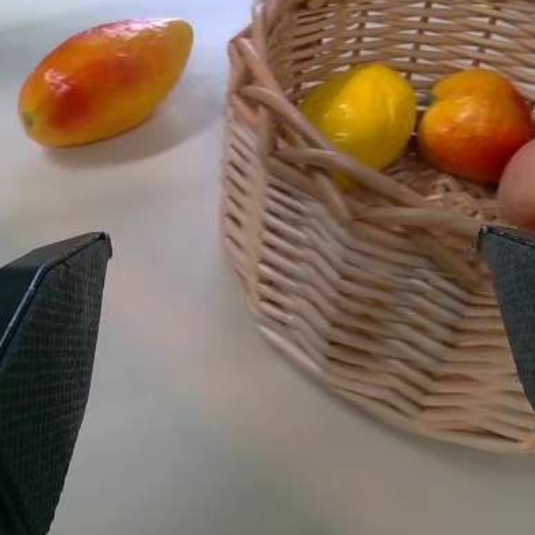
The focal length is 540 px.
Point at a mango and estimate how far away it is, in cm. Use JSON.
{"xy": [103, 80], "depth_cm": 27.8}
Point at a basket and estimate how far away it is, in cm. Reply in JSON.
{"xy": [364, 295], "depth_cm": 15.8}
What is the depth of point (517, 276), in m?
0.089
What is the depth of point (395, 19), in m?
0.274
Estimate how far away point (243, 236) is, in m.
0.208
